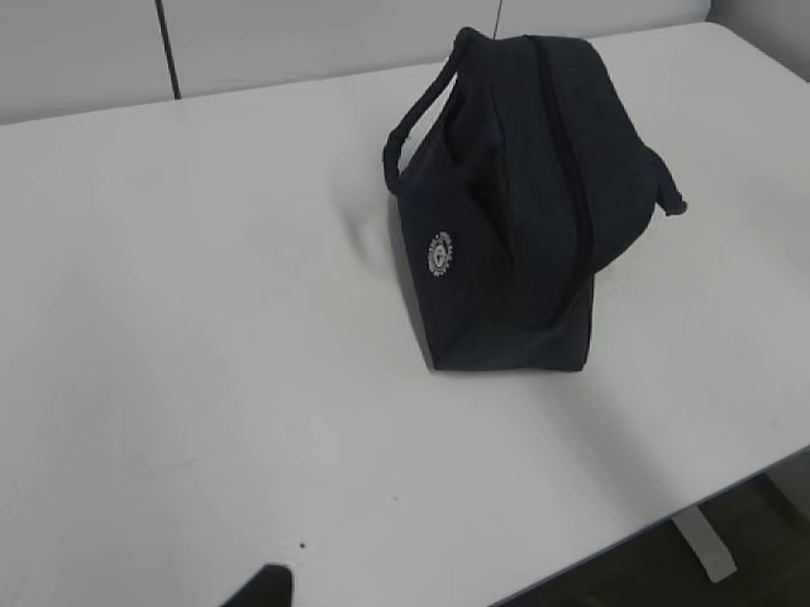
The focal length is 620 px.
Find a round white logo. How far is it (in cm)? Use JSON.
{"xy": [441, 253], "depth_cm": 44.0}
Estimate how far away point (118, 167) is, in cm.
55.8
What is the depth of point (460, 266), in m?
0.422
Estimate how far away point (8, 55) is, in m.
0.536
